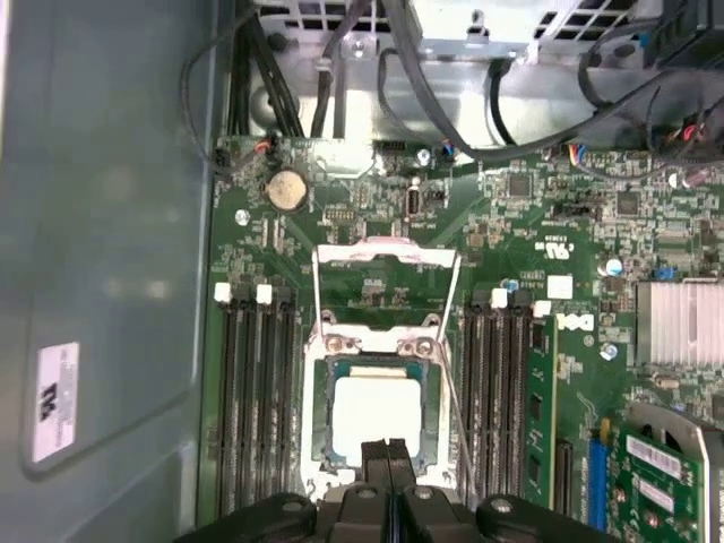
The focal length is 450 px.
The camera sees the coin cell battery at x=285, y=188 at a depth of 23.2cm.
The camera sees the cpu at x=379, y=411 at a depth of 22.3cm.
The camera sees the open socket at x=319, y=396 at a depth of 23.1cm.
The camera sees point x=284, y=290 at a depth of 21.7cm.
